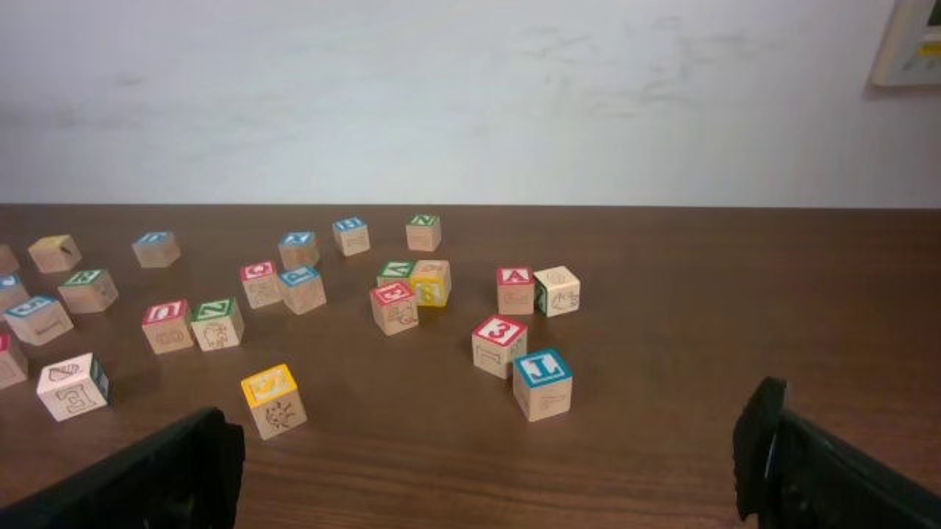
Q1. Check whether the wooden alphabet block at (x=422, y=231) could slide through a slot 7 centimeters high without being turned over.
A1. Yes.

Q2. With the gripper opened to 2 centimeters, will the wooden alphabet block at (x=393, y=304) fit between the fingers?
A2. No.

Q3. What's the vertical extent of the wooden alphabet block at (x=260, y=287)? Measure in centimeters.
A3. 3.0 centimeters.

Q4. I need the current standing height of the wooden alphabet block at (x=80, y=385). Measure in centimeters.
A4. 3.1 centimeters.

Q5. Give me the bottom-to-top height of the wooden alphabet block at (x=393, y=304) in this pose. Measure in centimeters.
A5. 3.2 centimeters.

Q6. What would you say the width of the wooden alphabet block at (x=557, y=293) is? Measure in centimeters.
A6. 3.7 centimeters.

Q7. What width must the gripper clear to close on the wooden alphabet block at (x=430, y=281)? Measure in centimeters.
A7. 3.5 centimeters.

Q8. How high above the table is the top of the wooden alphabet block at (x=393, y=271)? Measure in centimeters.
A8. 3.1 centimeters.

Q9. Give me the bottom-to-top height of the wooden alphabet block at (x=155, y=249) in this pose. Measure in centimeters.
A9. 3.0 centimeters.

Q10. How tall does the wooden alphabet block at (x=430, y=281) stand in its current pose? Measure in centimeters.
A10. 3.1 centimeters.

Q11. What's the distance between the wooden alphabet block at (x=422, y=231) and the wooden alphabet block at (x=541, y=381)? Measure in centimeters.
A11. 26.1 centimeters.

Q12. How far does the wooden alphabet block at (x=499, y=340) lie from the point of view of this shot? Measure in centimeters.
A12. 34.0 centimeters.

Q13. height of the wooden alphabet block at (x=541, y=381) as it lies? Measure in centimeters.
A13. 3.3 centimeters.

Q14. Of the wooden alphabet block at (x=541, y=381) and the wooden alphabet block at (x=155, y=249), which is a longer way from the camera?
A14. The wooden alphabet block at (x=155, y=249).

